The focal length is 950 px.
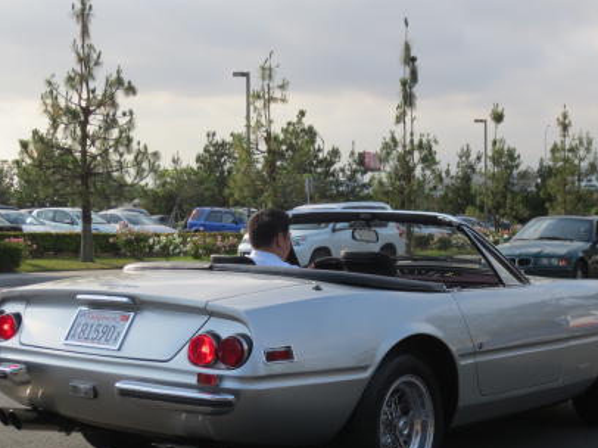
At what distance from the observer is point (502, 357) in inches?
199

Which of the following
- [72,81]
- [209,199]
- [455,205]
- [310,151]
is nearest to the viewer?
[72,81]

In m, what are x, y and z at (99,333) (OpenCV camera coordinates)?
(-0.88, 0.48, 4.17)

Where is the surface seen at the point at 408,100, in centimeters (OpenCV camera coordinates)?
(394, -442, 3425)

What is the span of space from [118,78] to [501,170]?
80.0 feet

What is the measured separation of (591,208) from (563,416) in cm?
4147

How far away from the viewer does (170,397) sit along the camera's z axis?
3.76m

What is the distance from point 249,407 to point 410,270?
249 cm

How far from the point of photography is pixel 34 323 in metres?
4.46

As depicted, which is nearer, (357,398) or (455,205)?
(357,398)

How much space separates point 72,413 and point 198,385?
729mm

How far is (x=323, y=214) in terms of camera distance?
6.02m

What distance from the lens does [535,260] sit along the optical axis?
16.6 m

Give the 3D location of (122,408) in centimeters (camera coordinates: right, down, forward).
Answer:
(-74, 77, 396)

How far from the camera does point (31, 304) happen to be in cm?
456

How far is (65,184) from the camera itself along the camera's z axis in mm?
27250

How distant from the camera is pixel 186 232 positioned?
3133 cm

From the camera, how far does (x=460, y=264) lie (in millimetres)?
5838

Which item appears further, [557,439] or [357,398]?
[557,439]

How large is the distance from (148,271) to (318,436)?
146 centimetres

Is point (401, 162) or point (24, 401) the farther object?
point (401, 162)

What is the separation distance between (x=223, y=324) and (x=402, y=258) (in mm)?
2383

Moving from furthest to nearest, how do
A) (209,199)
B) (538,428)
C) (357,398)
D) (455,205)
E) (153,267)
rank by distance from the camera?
1. (209,199)
2. (455,205)
3. (538,428)
4. (153,267)
5. (357,398)
